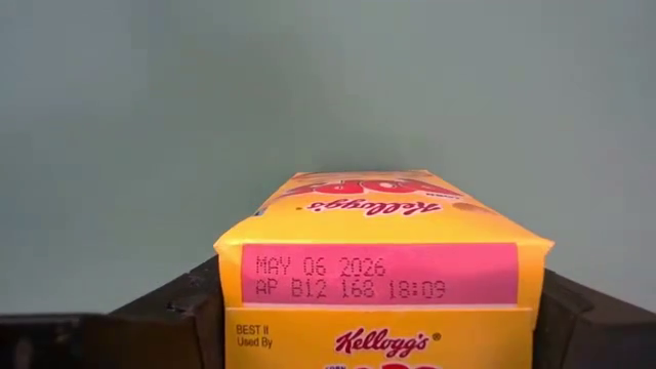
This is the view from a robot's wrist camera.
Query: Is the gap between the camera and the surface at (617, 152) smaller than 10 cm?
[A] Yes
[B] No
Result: [B]
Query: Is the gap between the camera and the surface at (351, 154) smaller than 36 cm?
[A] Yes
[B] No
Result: [A]
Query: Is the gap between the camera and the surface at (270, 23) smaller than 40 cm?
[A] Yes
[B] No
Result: [A]
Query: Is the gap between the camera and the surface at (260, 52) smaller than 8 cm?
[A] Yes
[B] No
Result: [B]
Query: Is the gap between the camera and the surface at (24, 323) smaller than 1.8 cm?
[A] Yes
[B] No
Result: [B]
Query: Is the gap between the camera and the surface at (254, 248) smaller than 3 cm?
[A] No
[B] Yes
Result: [A]
